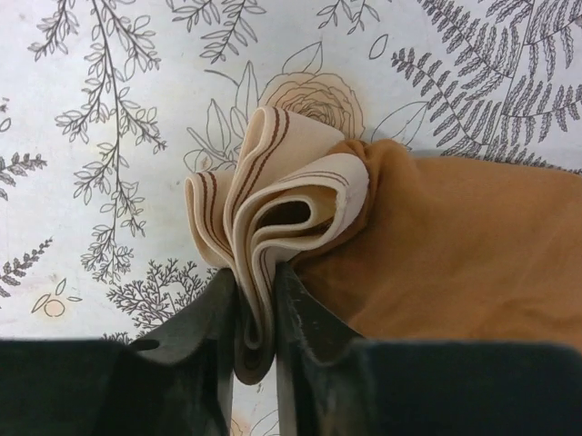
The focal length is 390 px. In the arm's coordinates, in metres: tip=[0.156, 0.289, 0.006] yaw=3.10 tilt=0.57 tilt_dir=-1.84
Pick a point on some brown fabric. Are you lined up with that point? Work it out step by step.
Brown fabric: pixel (485, 250)
Spot straight below the gripper: (255, 270)
Error right in the image ~ 0.089 m
Error up in the image ~ 0.006 m
Image right, in the arm's axes = (cos(yaw), sin(yaw)) = (cos(3.10), sin(3.10)) = (-0.999, 0.042)
Image up, in the arm's axes = (-sin(yaw), cos(yaw)) = (-0.042, -0.999)
Move = error right * image right + error up * image up = 0.089 * (-0.999, 0.042) + 0.006 * (-0.042, -0.999) = (-0.089, -0.002) m
Goal = tip + move = (0.156, 0.289) + (-0.089, -0.002) = (0.067, 0.287) m
Length of the move = sqrt((-0.089)**2 + (-0.002)**2) = 0.089 m
Lined up (within 0.02 m)? 0.089 >= 0.02, so no
